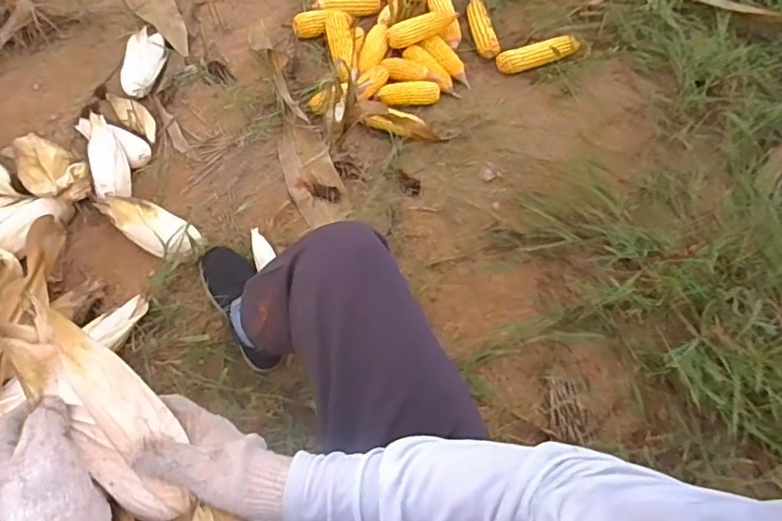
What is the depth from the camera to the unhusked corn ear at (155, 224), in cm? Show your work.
Edge pixels: (97, 199), (194, 252)
Real size across the view ≈ 19.9 cm
Apparent size = √((194 - 97)² + (252 - 199)²) = 111 px
Focal length ≈ 560 px
Depth = focal length × real size / apparent size = 560 × 19.9 / 111 = 100.4 cm
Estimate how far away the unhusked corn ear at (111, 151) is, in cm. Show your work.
Edge pixels: (98, 114), (116, 197)
Real size across the view ≈ 16.5 cm
Apparent size = √((116 - 98)² + (197 - 114)²) = 85 px
Depth = focal length × real size / apparent size = 560 × 16.5 / 85 = 108.7 cm
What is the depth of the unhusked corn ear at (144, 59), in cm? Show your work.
Edge pixels: (154, 32), (134, 99)
Real size across the view ≈ 15.5 cm
Apparent size = √((154 - 134)² + (99 - 32)²) = 70 px
Depth = focal length × real size / apparent size = 560 × 15.5 / 70 = 124.0 cm
